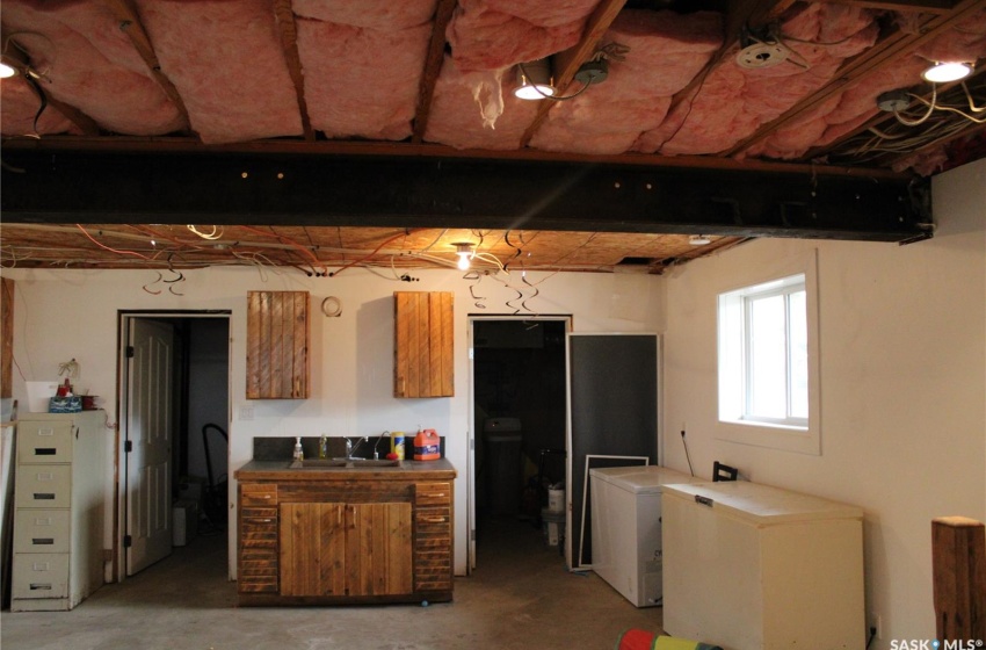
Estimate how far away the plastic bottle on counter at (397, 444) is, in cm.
522.3
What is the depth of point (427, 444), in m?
5.230
